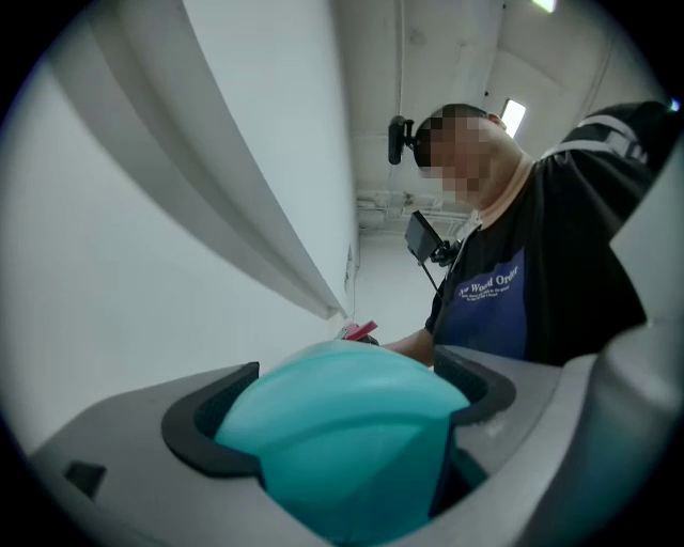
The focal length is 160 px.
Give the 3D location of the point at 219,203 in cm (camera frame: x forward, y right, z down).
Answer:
(35.5, -33.8, -18.8)

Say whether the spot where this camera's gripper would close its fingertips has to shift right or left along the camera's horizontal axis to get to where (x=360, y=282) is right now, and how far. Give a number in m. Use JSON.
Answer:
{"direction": "right", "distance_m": 0.260}

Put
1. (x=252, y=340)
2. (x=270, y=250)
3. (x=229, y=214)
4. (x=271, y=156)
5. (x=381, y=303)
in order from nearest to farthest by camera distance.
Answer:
(x=271, y=156)
(x=229, y=214)
(x=252, y=340)
(x=270, y=250)
(x=381, y=303)

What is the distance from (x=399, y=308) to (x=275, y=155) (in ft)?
7.789

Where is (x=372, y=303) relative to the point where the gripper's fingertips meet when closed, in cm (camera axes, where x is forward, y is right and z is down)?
(227.7, 42.3, 42.1)

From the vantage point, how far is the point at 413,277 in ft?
8.198

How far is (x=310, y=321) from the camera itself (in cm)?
117.7

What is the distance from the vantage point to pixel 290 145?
1.259 ft

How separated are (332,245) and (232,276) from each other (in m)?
0.680

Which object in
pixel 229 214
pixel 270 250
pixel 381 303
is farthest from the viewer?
pixel 381 303

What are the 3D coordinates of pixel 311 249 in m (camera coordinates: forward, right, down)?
(0.660, -0.135, -0.097)

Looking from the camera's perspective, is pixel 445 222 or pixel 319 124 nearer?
pixel 319 124

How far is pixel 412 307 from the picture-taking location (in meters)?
2.306

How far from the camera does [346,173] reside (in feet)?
4.266

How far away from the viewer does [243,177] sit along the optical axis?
1.022ft

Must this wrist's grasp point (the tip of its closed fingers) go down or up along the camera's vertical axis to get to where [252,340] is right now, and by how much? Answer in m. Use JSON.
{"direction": "down", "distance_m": 0.201}

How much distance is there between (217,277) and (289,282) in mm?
446

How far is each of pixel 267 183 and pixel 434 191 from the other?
2519 mm

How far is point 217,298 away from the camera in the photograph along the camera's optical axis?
381 mm

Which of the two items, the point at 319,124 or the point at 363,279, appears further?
the point at 363,279

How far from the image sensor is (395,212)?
2.353 m

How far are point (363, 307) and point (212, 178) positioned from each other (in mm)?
2292

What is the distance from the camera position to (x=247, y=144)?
0.235 metres

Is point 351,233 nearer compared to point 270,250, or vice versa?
point 270,250

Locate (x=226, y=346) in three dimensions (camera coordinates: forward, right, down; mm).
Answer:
(402, -359, 226)

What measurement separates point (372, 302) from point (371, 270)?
1.764 ft

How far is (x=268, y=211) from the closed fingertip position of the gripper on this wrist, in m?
0.443
